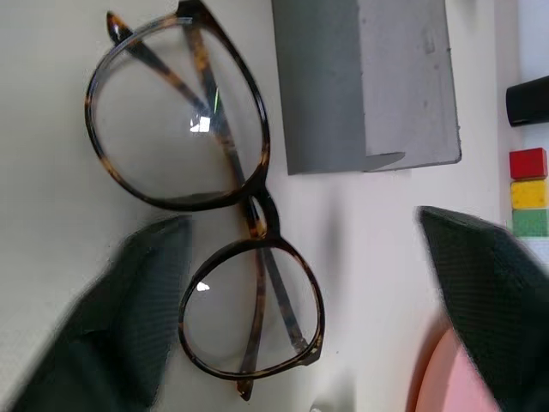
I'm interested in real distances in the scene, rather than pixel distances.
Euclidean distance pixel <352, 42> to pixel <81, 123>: 0.096 m
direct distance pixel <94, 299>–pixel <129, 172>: 0.044 m
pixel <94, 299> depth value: 0.061 m
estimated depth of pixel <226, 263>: 0.118 m
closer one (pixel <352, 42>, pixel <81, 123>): Pixel <81, 123>
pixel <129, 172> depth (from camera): 0.096 m
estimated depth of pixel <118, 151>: 0.094 m
